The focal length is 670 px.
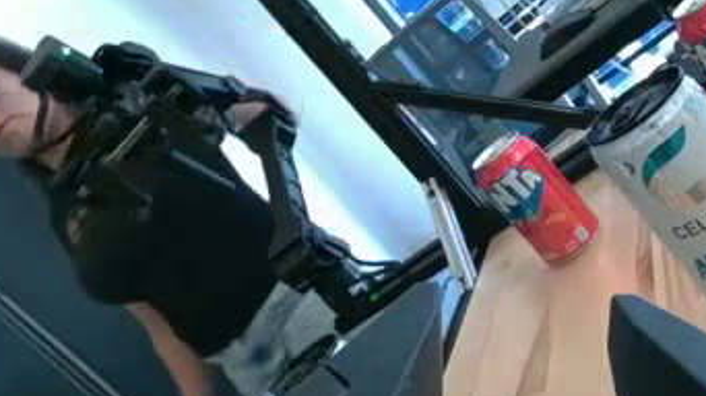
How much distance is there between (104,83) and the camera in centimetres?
80.2

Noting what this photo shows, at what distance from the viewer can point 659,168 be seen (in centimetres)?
27.2

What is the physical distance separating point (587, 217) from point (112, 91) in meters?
0.54

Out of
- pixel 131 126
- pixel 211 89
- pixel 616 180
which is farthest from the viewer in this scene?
pixel 211 89

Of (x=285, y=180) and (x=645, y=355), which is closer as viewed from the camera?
(x=645, y=355)

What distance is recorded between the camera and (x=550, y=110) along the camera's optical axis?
76.1cm

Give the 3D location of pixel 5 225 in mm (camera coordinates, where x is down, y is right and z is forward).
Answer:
(51, -620, 1350)

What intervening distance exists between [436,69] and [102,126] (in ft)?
5.64

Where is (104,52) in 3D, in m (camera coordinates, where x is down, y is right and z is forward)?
(-0.162, -0.270, 0.806)

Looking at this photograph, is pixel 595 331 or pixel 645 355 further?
pixel 595 331

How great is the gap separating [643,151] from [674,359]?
21.8 centimetres

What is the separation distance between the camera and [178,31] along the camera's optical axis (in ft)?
8.53

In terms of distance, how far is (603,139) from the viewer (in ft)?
0.93

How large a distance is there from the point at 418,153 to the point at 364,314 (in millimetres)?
282

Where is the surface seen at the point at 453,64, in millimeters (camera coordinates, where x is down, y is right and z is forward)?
(-477, 365, 2377)

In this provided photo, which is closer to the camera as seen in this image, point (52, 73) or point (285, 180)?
point (52, 73)

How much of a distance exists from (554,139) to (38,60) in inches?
22.48

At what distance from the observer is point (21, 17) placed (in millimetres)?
2212

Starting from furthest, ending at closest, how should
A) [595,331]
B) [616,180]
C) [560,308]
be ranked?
1. [560,308]
2. [595,331]
3. [616,180]

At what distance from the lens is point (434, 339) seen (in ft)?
0.28

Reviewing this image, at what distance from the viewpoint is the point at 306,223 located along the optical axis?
1.01 meters

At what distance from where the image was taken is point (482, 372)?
0.55 metres

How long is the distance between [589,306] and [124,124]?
0.58 metres
